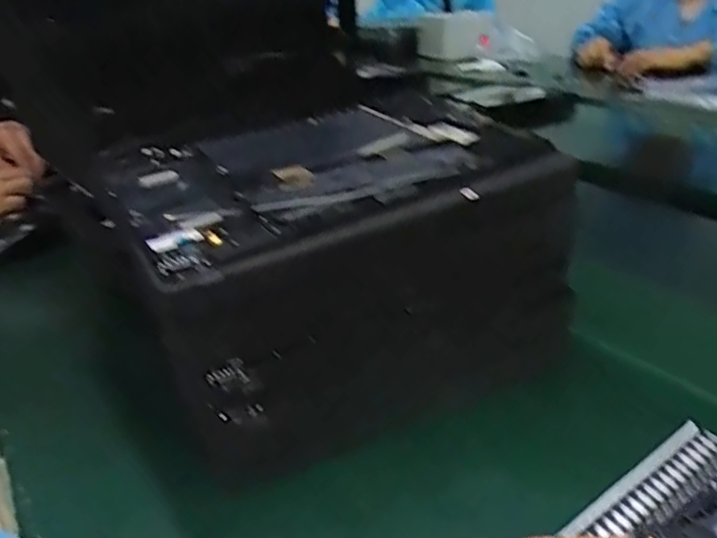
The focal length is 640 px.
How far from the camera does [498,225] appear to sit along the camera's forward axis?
0.358 meters

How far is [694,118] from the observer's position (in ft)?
3.463

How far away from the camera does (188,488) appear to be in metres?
0.337

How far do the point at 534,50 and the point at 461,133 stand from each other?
1180 mm

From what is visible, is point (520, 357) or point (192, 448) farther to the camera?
point (520, 357)

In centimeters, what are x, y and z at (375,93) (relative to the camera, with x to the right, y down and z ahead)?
(3.7, -37.8, 136.8)

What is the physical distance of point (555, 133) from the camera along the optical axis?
114.0 cm

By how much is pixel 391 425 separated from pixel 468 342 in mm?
67

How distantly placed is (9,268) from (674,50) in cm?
127.3

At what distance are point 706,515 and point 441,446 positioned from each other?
0.237 metres

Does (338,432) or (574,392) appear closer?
(338,432)

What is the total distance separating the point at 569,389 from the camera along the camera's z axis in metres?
0.444

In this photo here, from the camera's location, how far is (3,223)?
646 millimetres

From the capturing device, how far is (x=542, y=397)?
16.88 inches

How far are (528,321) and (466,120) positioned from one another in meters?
0.137

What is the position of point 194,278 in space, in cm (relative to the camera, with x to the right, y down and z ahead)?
(-7.4, 0.4, 28.5)

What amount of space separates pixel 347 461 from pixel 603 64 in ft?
4.249

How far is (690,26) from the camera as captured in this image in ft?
4.393

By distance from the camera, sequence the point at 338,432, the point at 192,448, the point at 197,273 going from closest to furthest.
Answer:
the point at 197,273 → the point at 192,448 → the point at 338,432

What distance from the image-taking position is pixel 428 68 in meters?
1.466

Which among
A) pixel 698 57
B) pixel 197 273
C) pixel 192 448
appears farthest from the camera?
pixel 698 57

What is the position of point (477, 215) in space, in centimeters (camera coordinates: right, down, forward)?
(6.5, -2.9, 34.9)

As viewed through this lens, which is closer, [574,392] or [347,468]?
[347,468]
